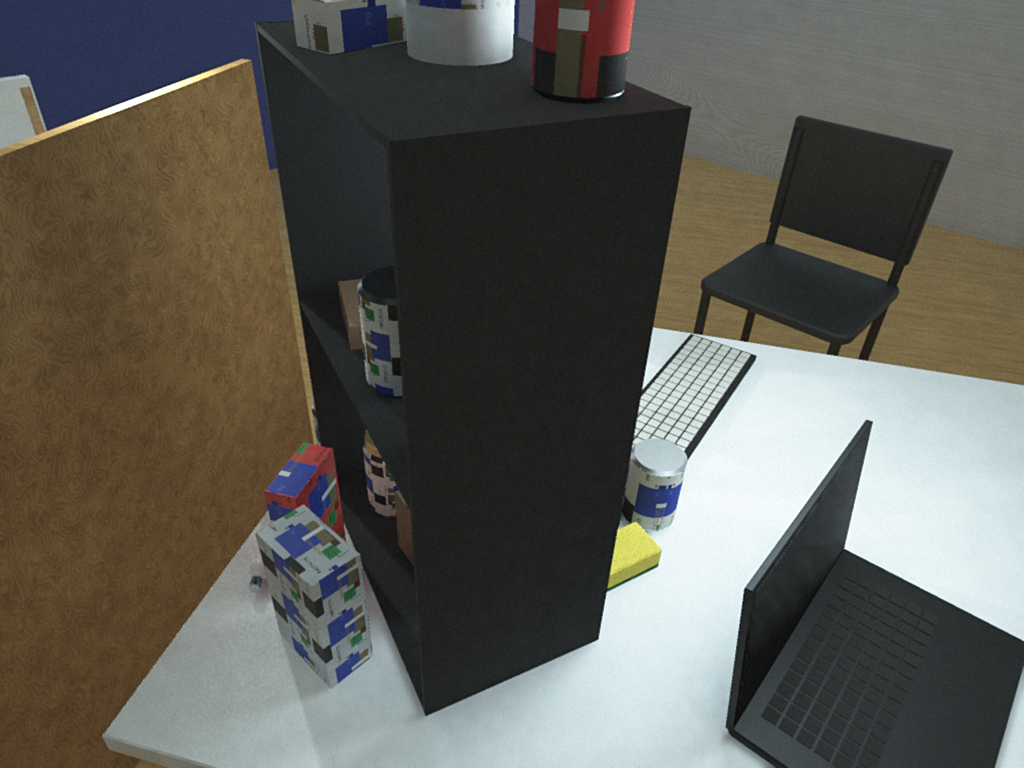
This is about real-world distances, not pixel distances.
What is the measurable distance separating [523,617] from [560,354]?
1.052 ft

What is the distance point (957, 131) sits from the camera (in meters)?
3.43

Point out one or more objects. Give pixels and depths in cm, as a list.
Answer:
- can [654,483]: 93.0 cm
- bulb [256,574]: 87.6 cm

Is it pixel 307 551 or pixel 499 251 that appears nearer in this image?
pixel 499 251

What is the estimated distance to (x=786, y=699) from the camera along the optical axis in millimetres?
778

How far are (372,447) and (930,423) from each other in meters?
0.92

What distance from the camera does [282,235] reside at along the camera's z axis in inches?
129.24

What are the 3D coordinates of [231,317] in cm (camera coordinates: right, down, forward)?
(-55.0, -13.0, 141.3)

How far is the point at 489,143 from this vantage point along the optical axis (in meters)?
0.44

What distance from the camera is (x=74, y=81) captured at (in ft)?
10.17

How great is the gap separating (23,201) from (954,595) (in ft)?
4.22

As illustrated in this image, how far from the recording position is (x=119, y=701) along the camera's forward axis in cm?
127.9

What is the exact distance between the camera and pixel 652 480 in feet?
3.04

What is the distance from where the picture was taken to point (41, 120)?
2.20m

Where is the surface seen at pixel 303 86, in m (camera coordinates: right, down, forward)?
(-0.212, -0.302, 0.733)

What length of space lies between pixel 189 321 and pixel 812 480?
1.08 meters

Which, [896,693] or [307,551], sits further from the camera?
[896,693]

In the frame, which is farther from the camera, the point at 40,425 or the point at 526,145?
the point at 40,425
